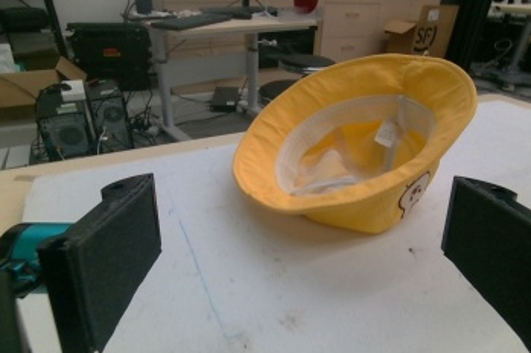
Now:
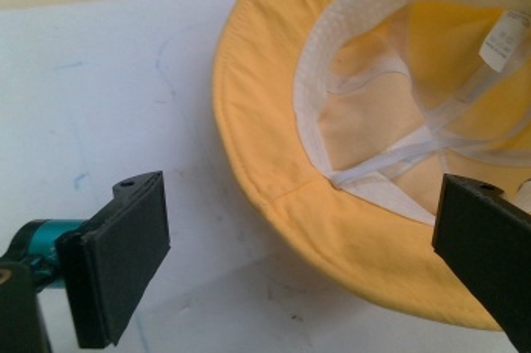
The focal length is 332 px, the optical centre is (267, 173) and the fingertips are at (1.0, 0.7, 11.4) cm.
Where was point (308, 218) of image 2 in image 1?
[273, 198]
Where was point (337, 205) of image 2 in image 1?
[290, 197]
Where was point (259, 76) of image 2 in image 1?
[256, 161]
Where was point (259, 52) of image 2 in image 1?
[256, 153]
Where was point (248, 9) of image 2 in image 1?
[250, 137]
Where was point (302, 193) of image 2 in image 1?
[273, 194]
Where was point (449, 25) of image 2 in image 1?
[360, 133]
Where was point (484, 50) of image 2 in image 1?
[377, 138]
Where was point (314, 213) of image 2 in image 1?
[277, 198]
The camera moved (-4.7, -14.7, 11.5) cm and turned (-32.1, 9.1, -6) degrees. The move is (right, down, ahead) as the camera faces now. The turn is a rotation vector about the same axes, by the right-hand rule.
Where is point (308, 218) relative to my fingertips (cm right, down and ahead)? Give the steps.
In image 1: (273, 198)
Lens distortion: small
Without the rotation = (273, 198) rotated by (32.1, -9.1, 6) degrees = (224, -5)
Parallax in y = -5 − 218 = -223 px
Pixels from centre = -5 − 173 = -178 px
Depth = (focal length × move down − pixels from centre × move ahead) ÷ parallax = (332 × (-14.7) − (-178) × 11.5) ÷ (-223) = (-4880.4 − (-2047)) ÷ (-223) = -2833.4 ÷ (-223) = 12.7 cm
Right of the camera = (x − centre x) × depth ÷ focal length = (308 − 267) × 12.7 ÷ 332 = 1.6 cm
Down from the camera = (y − centre y) × depth ÷ focal length = (218 − 173) × 12.7 ÷ 332 = 1.7 cm
Offset = (right, down, depth) − fingertips = (1.6, 1.7, 12.7) − (1.0, 0.7, 11.4) = (0.6, 1.0, 1.3) cm
Between the fingers? maybe
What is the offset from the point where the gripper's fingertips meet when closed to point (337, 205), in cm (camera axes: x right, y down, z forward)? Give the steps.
In image 1: (290, 197)
Lens distortion: small
Without the rotation = (290, 197) rotated by (32.1, -9.1, 6) degrees = (243, -4)
Parallax in y = -4 − 205 = -209 px
Pixels from centre = -4 − 173 = -177 px
Depth = (focal length × move down − pixels from centre × move ahead) ÷ parallax = (332 × (-14.7) − (-177) × 11.5) ÷ (-209) = (-4880.4 − (-2035.5)) ÷ (-209) = -2844.9 ÷ (-209) = 13.6 cm
Right of the camera = (x − centre x) × depth ÷ focal length = (337 − 267) × 13.6 ÷ 332 = 2.9 cm
Down from the camera = (y − centre y) × depth ÷ focal length = (205 − 173) × 13.6 ÷ 332 = 1.3 cm
Offset = (right, down, depth) − fingertips = (2.9, 1.3, 13.6) − (1.0, 0.7, 11.4) = (1.9, 0.6, 2.2) cm
Between the fingers? no
